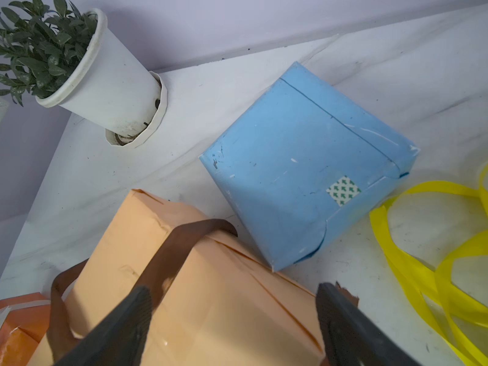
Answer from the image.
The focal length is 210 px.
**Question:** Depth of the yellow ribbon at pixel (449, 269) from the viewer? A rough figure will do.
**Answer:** 17 centimetres.

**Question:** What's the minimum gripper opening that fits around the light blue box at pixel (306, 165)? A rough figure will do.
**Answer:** 13 centimetres.

